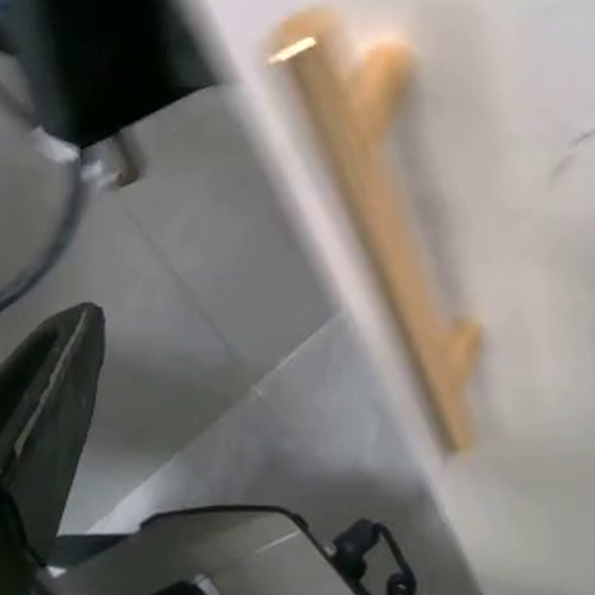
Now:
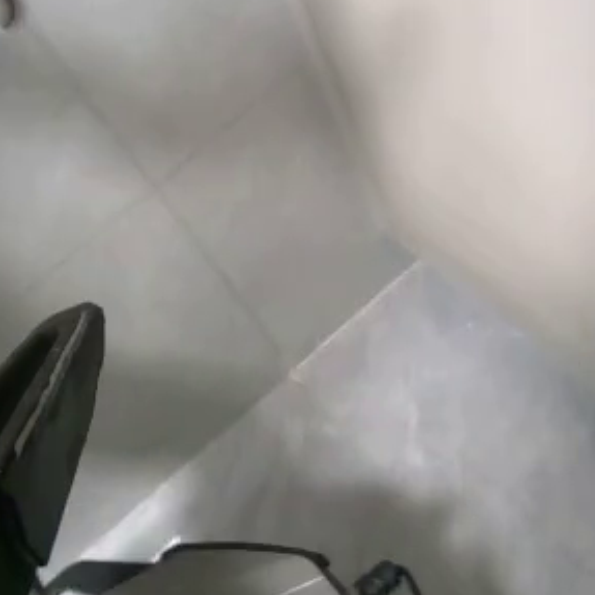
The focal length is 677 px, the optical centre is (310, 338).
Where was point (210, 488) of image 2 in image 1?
[189, 481]
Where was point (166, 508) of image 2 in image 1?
[150, 499]
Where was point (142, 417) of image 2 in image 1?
[125, 406]
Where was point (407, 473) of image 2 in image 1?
[388, 461]
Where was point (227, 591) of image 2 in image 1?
[203, 552]
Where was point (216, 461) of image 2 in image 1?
[200, 457]
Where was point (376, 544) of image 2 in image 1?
hidden
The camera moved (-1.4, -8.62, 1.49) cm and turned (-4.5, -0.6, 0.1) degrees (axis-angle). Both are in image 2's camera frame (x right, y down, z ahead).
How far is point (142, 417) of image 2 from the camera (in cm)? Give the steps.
Match in image 1: (125, 406)
Lens distortion: small
Without the rotation = (125, 406) rotated by (4.5, 0.6, -0.1) degrees = (134, 353)
Shift in y = 353 - 417 = -64 px
Pixels from centre = 353 - 338 = 15 px
Depth = (focal length * move down - pixels from centre * move ahead) / shift = (677 * (-8.62) - 15 * 1.49) / (-64) = (-5835.74 - 22.35) / (-64) = -5858.09 / (-64) = 91.5 cm
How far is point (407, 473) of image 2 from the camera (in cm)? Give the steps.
Match in image 1: (388, 461)
Lens distortion: small
Without the rotation = (388, 461) rotated by (4.5, 0.6, -0.1) degrees = (394, 407)
Shift in y = 407 - 473 = -66 px
Pixels from centre = 407 - 338 = 69 px
Depth = (focal length * move down - pixels from centre * move ahead) / shift = (677 * (-8.62) - 69 * 1.49) / (-66) = (-5835.74 - 102.81) / (-66) = -5938.55 / (-66) = 90.0 cm
